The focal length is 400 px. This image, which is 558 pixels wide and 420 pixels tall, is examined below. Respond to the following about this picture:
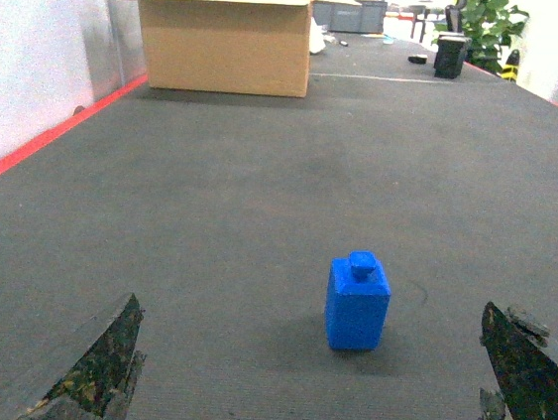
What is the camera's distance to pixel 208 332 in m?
0.375

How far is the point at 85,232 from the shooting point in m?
0.517

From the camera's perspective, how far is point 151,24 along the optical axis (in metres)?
1.089

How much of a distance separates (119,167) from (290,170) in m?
0.299

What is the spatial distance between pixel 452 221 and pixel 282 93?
2.340 ft

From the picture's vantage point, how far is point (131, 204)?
589mm

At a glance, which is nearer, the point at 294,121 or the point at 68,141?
the point at 68,141

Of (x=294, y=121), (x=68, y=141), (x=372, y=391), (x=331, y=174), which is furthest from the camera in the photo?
(x=294, y=121)

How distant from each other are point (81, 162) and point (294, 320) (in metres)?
0.527

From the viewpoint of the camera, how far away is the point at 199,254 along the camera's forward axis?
0.484m

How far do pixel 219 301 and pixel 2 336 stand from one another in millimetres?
200

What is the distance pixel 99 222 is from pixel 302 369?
1.152 feet

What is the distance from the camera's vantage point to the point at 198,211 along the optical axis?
57.4 cm

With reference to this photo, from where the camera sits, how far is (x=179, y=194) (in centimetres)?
61.9

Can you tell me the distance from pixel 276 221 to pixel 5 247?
1.106ft

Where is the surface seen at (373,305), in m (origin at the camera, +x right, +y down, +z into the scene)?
(0.079, 0.080, 0.332)

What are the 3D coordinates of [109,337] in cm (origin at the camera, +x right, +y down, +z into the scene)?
(-3.5, 2.7, 8.3)

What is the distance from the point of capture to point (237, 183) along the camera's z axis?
2.170ft

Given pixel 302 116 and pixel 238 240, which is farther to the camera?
pixel 302 116

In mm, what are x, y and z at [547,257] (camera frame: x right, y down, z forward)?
(341, 61, 502)

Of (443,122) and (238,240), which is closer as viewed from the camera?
(238,240)

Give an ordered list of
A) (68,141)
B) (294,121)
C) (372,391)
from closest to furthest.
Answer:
(372,391), (68,141), (294,121)

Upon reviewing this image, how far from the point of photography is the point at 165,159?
738mm
